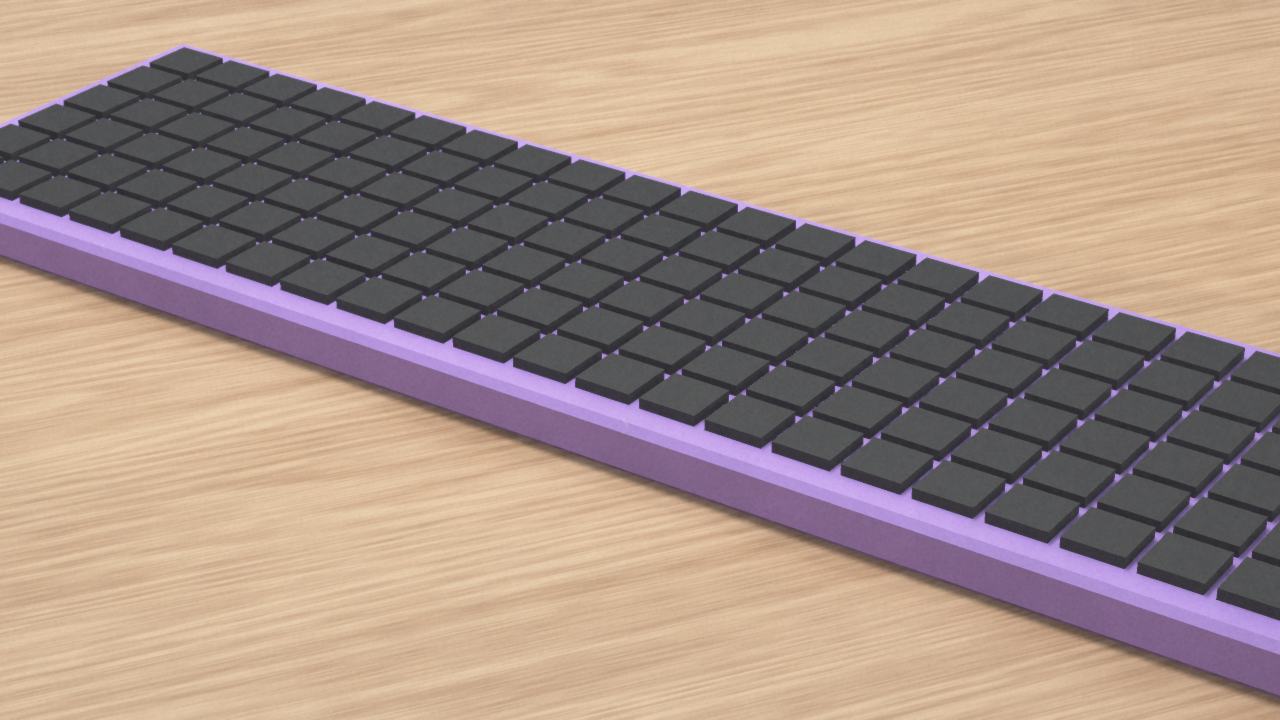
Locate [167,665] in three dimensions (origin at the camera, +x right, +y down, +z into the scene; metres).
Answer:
(-0.103, 0.067, 0.622)

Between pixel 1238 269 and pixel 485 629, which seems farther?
pixel 1238 269

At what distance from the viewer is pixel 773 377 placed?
708 millimetres

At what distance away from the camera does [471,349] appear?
723mm

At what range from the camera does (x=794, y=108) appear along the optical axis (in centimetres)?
90.6

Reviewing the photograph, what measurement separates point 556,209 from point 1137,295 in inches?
6.41

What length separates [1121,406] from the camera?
0.696 meters

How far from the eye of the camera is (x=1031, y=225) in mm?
830

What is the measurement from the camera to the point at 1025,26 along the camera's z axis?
0.973m

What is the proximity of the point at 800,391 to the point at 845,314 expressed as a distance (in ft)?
0.163

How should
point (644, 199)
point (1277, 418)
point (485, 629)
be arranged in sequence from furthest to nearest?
point (644, 199), point (1277, 418), point (485, 629)

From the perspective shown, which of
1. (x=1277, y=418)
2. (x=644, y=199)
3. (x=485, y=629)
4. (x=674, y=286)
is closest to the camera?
(x=485, y=629)

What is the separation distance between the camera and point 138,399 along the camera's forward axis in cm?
72.9

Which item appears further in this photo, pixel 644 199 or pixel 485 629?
pixel 644 199

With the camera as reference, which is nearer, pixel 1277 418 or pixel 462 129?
pixel 1277 418

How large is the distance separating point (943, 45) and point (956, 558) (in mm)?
344

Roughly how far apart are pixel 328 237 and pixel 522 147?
0.265 ft

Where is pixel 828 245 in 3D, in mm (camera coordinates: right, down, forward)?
(51, -31, 776)

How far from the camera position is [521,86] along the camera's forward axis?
0.919m

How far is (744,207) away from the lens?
80.5cm

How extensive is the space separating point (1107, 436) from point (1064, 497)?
30 millimetres

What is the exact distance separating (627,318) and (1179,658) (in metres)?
0.181

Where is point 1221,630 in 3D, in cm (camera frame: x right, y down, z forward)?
(12.5, 5.8, 61.6)
